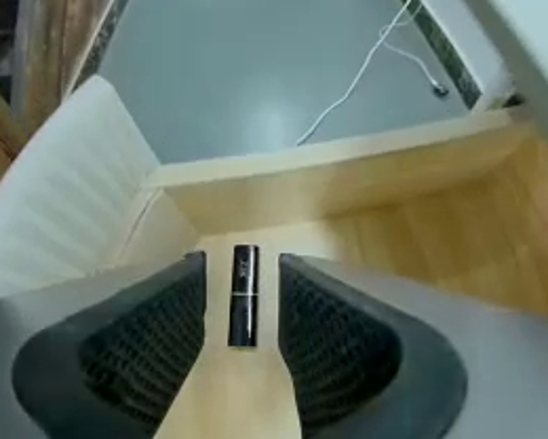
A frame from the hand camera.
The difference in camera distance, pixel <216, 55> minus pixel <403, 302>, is 95.9 centimeters.
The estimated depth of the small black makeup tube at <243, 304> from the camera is 24.7 centimeters.
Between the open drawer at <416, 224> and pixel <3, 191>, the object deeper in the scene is the open drawer at <416, 224>.
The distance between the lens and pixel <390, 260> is 26.1 centimeters.
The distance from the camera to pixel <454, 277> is 25.2 centimeters.
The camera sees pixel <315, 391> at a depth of 11.3 centimeters.
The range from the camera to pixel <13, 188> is 10.4 centimeters.
